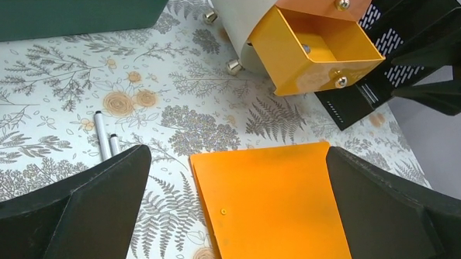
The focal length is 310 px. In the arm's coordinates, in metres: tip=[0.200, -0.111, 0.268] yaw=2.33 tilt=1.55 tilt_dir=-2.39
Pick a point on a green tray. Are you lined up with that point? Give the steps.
Green tray: at (32, 12)
Spot straight below the gripper: (112, 256)
Gap right in the picture ≈ -0.168 m
Gap up in the picture ≈ 0.233 m
Picture right, in the arm's axes = (cos(yaw), sin(yaw)) = (cos(2.33), sin(2.33)) = (-0.688, 0.725)
Picture up, in the arm's axes = (-sin(yaw), cos(yaw)) = (-0.725, -0.688)
Move = gap right * picture right + gap up * picture up = -0.168 * (-0.688, 0.725) + 0.233 * (-0.725, -0.688) = (-0.053, -0.282) m
Goal = tip + move = (0.200, -0.111) + (-0.053, -0.282) = (0.147, -0.393) m
Length of the move = sqrt((-0.053)^2 + (-0.282)^2) = 0.287 m
Lined up (within 0.02 m)? 0.287 >= 0.02, so no
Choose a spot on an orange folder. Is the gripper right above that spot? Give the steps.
Orange folder: at (275, 226)
Spot straight below the gripper: (112, 256)
Gap right in the picture ≈ 0.207 m
Gap up in the picture ≈ 0.067 m
Picture right, in the arm's axes = (cos(yaw), sin(yaw)) = (cos(2.33), sin(2.33)) = (-0.688, 0.725)
Picture up, in the arm's axes = (-sin(yaw), cos(yaw)) = (-0.725, -0.688)
Move = gap right * picture right + gap up * picture up = 0.207 * (-0.688, 0.725) + 0.067 * (-0.725, -0.688) = (-0.191, 0.104) m
Goal = tip + move = (0.200, -0.111) + (-0.191, 0.104) = (0.009, -0.007) m
Length of the move = sqrt((-0.191)^2 + 0.104^2) = 0.217 m
Lined up (within 0.02 m)? 0.217 >= 0.02, so no
